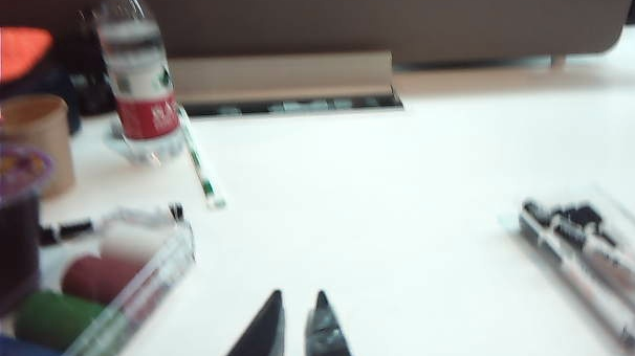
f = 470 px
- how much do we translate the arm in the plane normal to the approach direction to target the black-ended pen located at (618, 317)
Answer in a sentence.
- That's 20.8 cm right and 21.7 cm down.
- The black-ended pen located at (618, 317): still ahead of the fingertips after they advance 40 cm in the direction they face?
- nope
